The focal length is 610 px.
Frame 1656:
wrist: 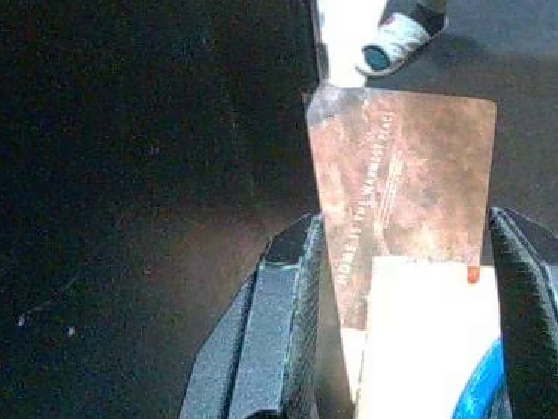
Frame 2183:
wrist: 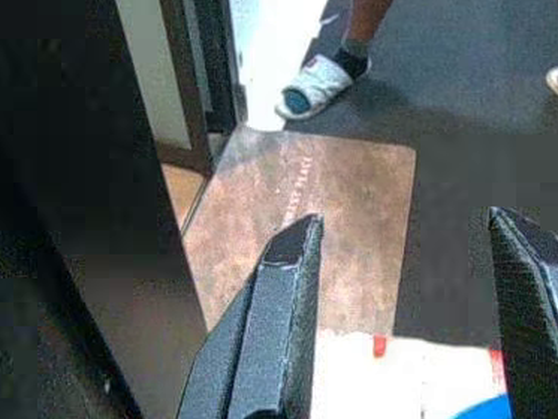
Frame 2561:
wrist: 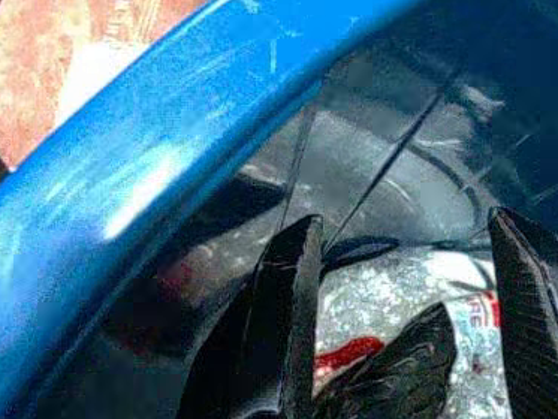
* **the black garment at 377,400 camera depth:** 0.23 metres
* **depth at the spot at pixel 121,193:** 0.07 metres
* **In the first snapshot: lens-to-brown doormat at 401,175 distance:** 1.07 metres
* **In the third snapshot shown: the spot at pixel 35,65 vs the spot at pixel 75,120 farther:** the spot at pixel 35,65
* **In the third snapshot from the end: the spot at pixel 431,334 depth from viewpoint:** 0.67 metres
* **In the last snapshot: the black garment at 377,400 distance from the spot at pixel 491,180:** 0.09 metres
